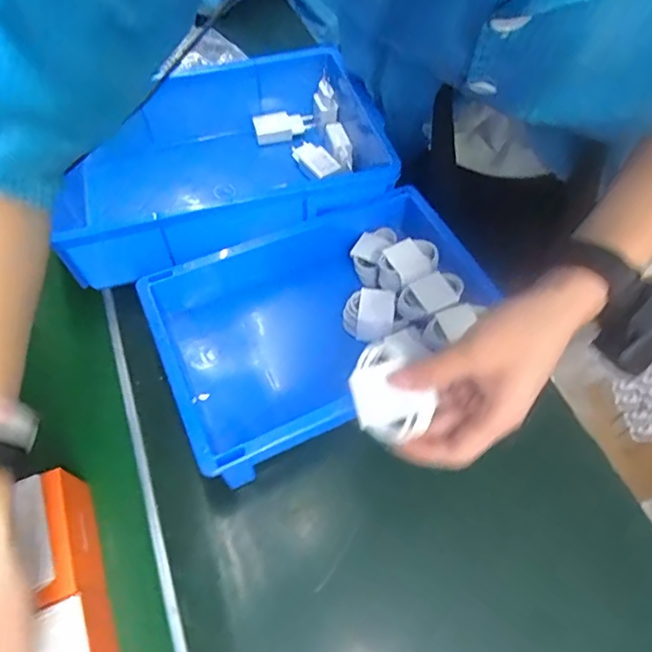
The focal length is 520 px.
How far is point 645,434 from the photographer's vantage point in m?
0.834

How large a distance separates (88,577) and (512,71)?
1.503 ft

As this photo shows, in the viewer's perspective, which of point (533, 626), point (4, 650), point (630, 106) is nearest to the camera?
point (4, 650)

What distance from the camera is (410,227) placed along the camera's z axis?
22.64 inches

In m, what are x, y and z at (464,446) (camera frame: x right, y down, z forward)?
(0.089, 0.077, 0.333)

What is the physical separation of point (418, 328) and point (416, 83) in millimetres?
251

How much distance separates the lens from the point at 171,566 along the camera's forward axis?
0.429m

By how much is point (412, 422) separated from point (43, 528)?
0.286 meters

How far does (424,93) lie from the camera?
533 mm

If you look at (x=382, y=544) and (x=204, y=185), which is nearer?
(x=382, y=544)

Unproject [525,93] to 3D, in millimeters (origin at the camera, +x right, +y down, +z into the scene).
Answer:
(130, -152, 340)

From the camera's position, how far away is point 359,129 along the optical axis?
0.671m

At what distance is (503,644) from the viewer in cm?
41.3

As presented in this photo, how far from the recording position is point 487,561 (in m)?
0.443

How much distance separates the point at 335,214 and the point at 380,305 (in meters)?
0.125

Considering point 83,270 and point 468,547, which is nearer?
point 468,547

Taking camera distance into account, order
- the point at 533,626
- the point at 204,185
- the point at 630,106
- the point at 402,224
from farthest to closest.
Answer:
the point at 204,185 > the point at 402,224 > the point at 533,626 > the point at 630,106

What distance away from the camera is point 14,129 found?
27.3cm

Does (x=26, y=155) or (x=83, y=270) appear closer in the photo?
(x=26, y=155)

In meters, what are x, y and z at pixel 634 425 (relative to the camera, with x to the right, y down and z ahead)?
(0.507, 0.164, 0.851)

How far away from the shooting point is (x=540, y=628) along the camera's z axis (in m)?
0.418

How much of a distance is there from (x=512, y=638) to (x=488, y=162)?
45.9 centimetres

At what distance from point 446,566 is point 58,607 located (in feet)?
0.990
